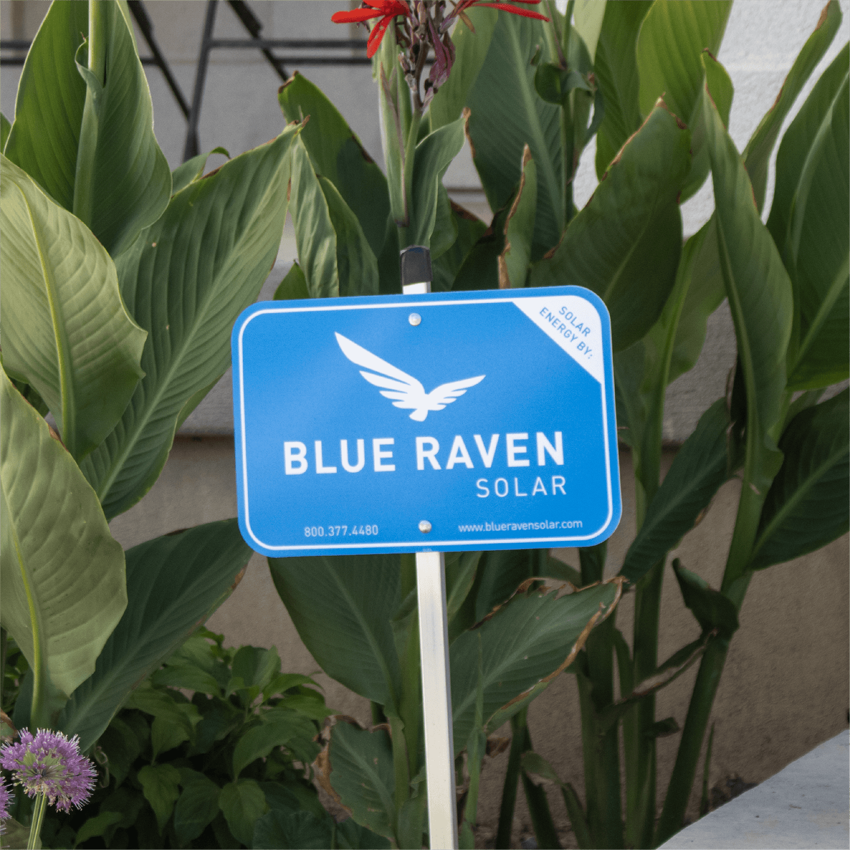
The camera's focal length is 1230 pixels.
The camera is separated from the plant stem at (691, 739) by 127.9 cm.
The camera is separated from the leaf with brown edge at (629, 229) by 115.5 cm.
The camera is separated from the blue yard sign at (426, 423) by 93.1 cm.
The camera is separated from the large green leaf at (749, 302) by 117.1 cm.
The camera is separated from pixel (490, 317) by 94.4 cm.
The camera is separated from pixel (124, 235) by 112.8 cm.
